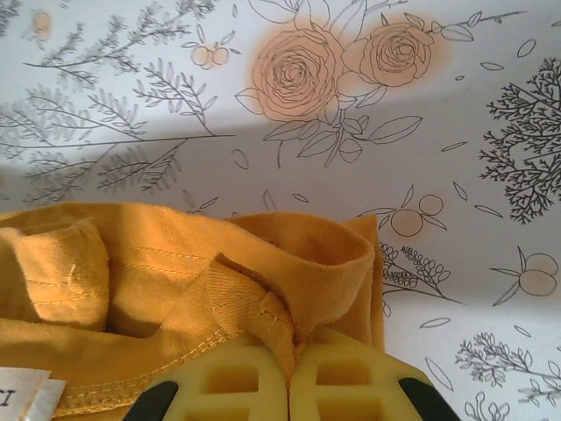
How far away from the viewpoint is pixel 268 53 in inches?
5.92

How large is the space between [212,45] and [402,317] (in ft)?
0.47

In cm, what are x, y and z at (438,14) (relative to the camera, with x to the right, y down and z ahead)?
(6.0, -7.6, 13.1)

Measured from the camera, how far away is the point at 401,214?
0.13m

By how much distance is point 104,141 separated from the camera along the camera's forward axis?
17.3 centimetres

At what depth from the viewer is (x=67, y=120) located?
18.1 centimetres

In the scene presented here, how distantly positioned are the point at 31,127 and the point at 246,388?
0.640 ft

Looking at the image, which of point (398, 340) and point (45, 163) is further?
point (45, 163)

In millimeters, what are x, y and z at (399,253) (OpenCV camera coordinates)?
(45, 16, 131)

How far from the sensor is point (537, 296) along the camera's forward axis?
4.63 inches

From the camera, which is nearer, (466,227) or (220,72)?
(466,227)

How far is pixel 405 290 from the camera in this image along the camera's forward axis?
5.12 inches

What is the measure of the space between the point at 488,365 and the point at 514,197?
0.06 metres

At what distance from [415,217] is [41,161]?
19.2 centimetres

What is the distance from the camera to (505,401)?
0.391ft

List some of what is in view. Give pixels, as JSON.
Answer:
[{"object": "small white tag", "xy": [22, 392]}]

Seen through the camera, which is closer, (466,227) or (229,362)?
(229,362)

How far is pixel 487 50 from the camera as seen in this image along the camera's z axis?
0.413 feet
